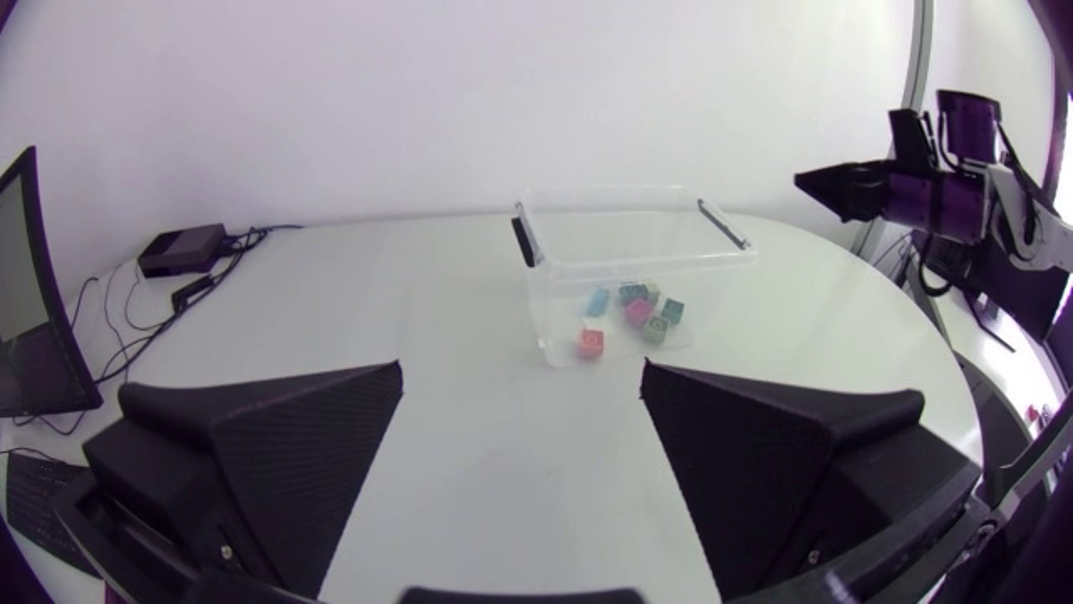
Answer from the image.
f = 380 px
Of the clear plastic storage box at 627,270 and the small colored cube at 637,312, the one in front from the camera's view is the clear plastic storage box.
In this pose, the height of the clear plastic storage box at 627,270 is 179 millimeters.
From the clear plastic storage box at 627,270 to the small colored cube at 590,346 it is 135 millimeters.
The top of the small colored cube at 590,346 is 67 millimeters above the table.
